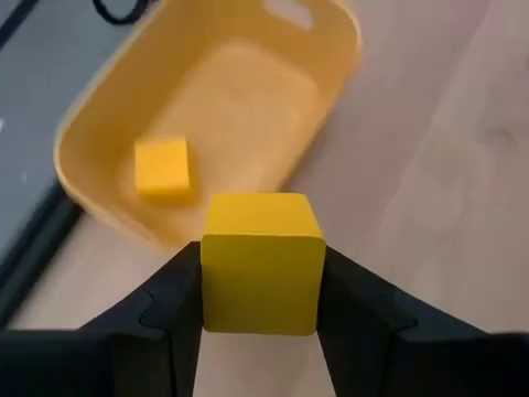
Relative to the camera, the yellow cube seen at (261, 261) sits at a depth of 0.085 metres.
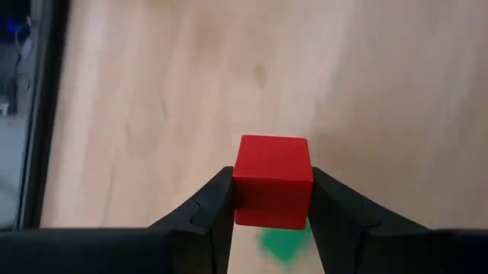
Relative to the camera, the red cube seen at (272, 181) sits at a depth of 0.090 metres.
